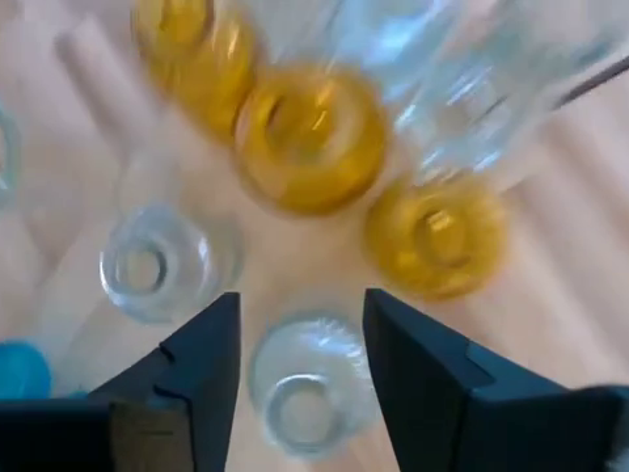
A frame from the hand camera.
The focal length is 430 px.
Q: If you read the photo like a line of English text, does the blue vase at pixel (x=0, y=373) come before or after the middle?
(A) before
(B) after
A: A
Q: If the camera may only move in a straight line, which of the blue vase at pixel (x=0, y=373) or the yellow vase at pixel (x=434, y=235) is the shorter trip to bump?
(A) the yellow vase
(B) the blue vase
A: A
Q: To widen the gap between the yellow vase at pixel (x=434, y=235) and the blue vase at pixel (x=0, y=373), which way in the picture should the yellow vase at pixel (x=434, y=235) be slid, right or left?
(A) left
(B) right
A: B
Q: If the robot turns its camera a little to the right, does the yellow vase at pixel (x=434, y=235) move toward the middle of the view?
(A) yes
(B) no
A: A
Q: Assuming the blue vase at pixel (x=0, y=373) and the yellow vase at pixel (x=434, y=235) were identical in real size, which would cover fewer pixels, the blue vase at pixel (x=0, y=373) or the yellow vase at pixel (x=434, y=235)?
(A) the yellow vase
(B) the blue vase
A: B
